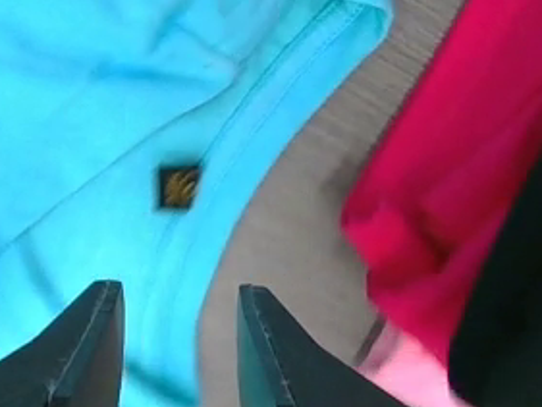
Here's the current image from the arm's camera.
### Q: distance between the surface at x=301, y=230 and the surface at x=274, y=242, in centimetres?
1.1 centimetres or so.

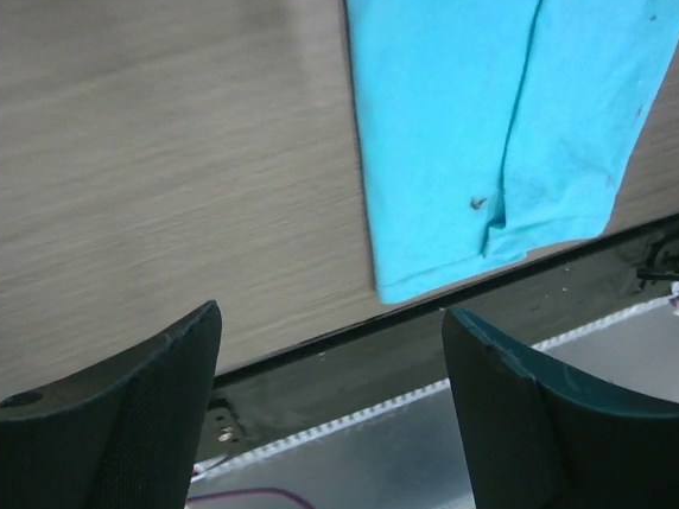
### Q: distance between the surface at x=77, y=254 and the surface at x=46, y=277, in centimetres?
2.3 centimetres or so.

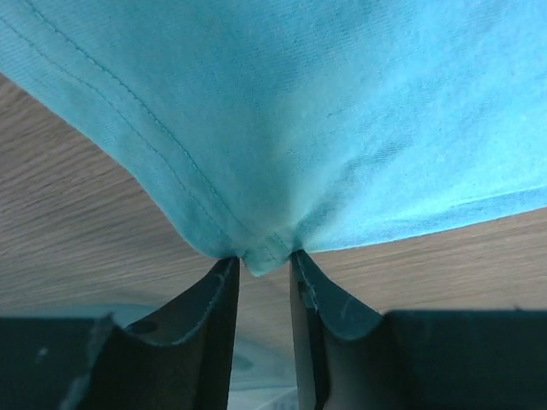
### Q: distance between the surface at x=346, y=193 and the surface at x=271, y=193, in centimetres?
2.2 centimetres or so.

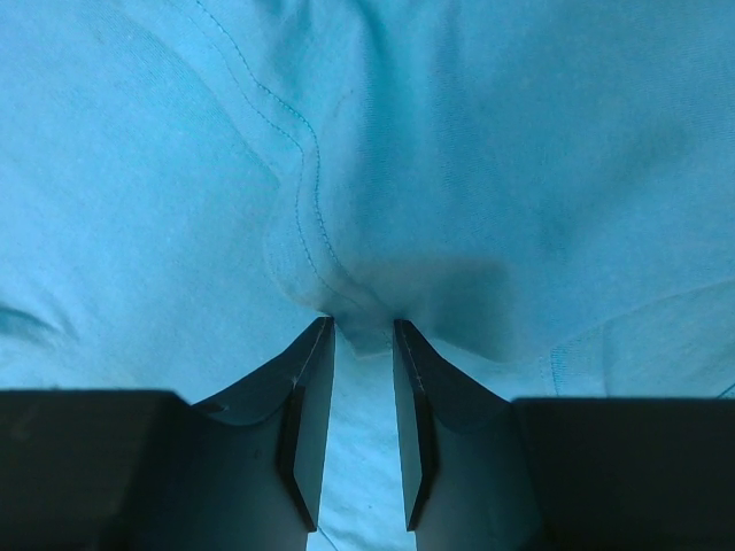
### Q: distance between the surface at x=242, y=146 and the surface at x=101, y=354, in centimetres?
10.5 centimetres or so.

